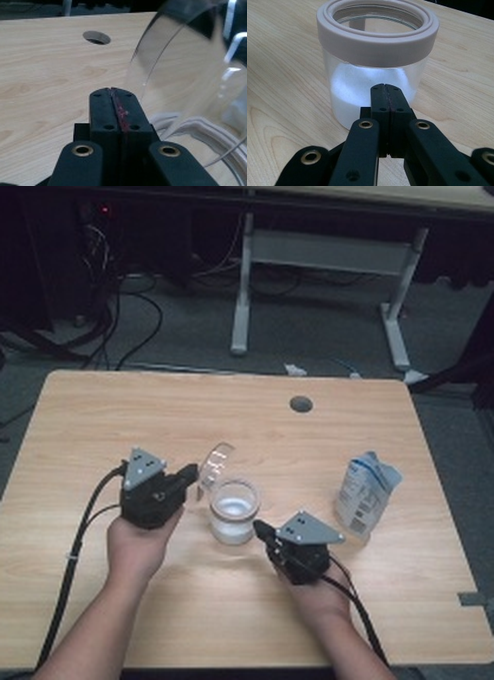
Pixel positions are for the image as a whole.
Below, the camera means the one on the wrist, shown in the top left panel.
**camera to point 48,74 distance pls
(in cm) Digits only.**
32.5

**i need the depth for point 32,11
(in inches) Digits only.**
70.8

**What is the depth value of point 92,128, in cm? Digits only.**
8.3

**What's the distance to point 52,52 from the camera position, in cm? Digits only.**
36.8

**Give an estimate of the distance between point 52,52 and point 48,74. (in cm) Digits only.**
5.5

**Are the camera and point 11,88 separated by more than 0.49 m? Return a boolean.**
false

